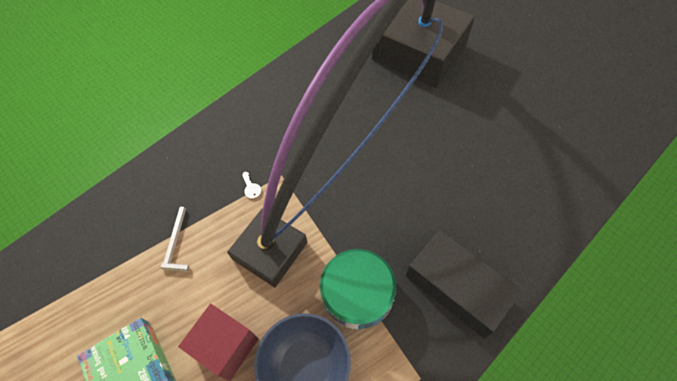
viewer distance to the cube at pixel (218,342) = 45 cm.
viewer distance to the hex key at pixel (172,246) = 55 cm.
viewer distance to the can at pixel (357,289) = 49 cm.
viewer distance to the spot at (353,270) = 50 cm.
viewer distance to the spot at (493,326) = 46 cm.
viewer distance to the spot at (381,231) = 56 cm.
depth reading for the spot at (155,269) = 54 cm.
